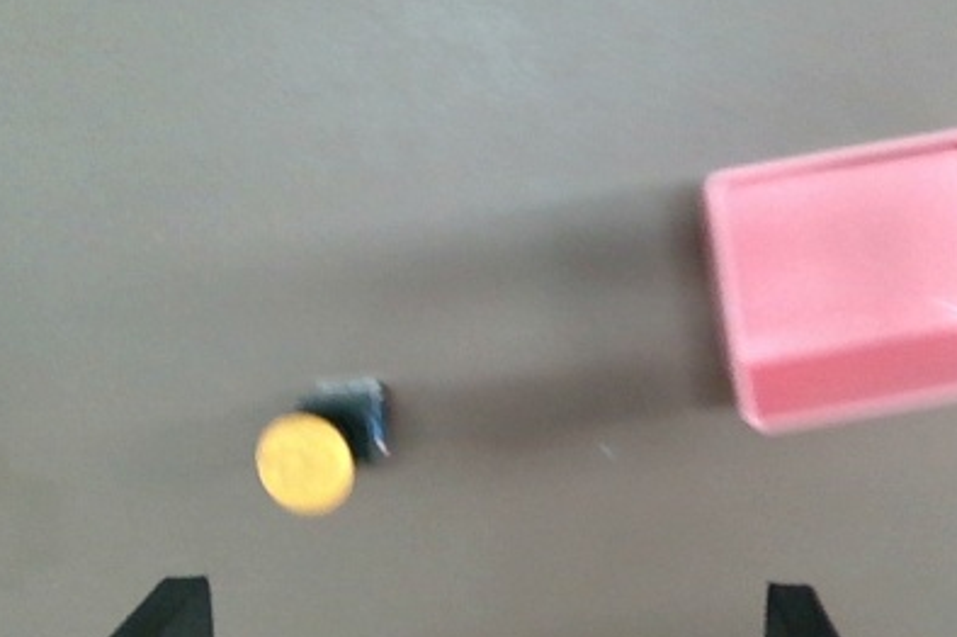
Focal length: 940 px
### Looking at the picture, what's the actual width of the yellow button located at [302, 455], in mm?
Approx. 38 millimeters

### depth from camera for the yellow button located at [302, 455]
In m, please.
Approx. 0.375 meters

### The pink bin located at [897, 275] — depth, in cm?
Approx. 45.6 centimeters

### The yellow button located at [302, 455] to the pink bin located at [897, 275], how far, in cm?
Approx. 28.8 centimeters

